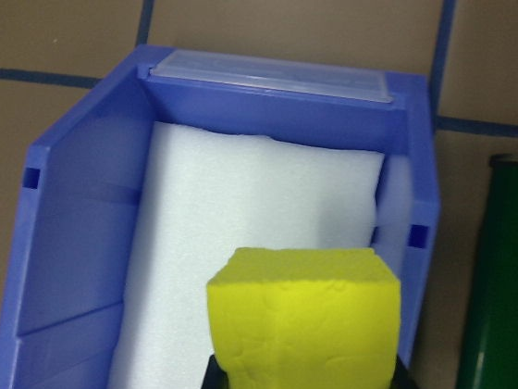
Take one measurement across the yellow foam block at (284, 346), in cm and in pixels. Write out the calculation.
Physical size ≈ 5.7 cm
Edge pixels: (214, 346), (396, 346)
Size in pixels = 396 - 214 = 182 px
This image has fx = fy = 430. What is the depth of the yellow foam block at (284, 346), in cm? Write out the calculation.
Depth = focal length · physical size / size in pixels = 430 · 5.7 / 182 = 13.5 cm
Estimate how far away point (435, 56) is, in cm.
33.8
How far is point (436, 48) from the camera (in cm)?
33.9
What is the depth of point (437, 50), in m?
0.338
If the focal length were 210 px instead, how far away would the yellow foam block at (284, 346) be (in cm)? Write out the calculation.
Depth = focal length · physical size / size in pixels = 210 · 5.7 / 182 = 6.6 cm
